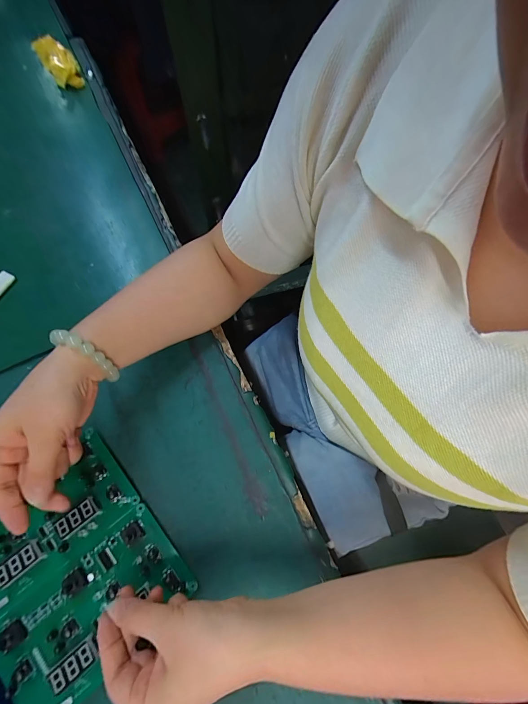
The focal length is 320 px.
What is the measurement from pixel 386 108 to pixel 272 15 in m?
0.237

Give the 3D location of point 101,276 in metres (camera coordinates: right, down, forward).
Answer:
(-0.214, -0.100, 0.418)

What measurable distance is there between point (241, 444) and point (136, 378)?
0.148m

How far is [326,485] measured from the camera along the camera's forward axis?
0.408 m

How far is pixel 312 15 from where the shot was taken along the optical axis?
1.019 ft

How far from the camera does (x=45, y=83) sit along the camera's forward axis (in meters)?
0.507

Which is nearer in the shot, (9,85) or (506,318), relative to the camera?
(506,318)

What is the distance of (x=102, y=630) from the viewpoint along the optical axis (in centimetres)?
24.7

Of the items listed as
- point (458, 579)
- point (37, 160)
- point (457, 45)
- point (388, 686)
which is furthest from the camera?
point (37, 160)

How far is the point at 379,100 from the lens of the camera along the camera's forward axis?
0.178 meters

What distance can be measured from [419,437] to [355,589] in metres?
0.142

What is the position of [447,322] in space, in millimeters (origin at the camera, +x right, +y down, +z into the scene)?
(111, -18, 192)

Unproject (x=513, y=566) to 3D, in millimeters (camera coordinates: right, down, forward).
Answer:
(179, 155, 228)

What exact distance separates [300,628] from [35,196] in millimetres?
594

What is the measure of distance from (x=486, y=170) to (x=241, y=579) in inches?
14.97

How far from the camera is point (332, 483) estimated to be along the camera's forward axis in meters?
0.408

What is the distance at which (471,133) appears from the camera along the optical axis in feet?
0.473

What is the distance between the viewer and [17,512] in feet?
0.867

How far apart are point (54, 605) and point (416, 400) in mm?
371

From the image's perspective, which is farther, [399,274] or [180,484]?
[180,484]

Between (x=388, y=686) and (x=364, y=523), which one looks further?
(x=364, y=523)

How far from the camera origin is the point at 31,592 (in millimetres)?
299

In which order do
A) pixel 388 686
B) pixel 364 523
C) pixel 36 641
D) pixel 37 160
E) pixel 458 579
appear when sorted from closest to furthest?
pixel 388 686 → pixel 458 579 → pixel 36 641 → pixel 364 523 → pixel 37 160
